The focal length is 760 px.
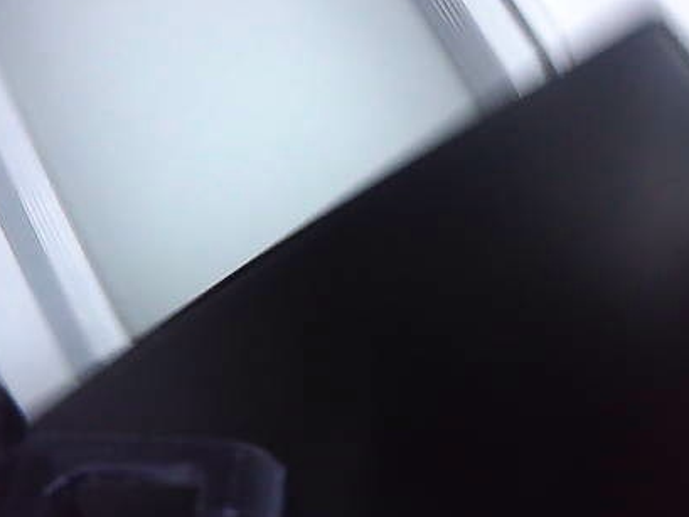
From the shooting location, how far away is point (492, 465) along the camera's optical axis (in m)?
0.253

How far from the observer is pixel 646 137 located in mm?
253

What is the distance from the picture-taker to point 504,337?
0.847 feet

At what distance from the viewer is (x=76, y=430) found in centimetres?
31.4

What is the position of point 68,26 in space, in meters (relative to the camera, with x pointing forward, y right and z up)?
(0.473, -0.166, 0.140)

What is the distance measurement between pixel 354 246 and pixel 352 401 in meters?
0.057

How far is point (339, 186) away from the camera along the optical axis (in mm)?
405

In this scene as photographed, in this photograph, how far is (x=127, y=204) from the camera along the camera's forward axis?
447 millimetres

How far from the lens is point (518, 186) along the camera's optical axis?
0.265 metres

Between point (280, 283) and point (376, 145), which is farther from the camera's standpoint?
point (376, 145)

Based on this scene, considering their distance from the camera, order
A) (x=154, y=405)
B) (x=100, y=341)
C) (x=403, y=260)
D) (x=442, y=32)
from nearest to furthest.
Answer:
1. (x=403, y=260)
2. (x=154, y=405)
3. (x=442, y=32)
4. (x=100, y=341)

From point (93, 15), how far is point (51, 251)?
0.144 meters

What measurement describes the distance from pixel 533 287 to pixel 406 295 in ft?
0.146

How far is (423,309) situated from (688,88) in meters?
0.114

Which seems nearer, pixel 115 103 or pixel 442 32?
pixel 442 32

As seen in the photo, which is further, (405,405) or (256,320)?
(256,320)

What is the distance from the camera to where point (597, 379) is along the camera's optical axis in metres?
0.246

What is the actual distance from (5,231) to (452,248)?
0.979 feet

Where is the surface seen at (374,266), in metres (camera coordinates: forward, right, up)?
(0.278, 0.011, -0.003)

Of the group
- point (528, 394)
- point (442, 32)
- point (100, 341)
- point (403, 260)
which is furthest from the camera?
point (100, 341)

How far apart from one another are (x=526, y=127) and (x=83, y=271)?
27.7 centimetres

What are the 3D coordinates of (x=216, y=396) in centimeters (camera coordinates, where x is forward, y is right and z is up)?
(29.4, -4.9, -5.3)

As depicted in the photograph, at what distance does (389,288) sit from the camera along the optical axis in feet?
0.903
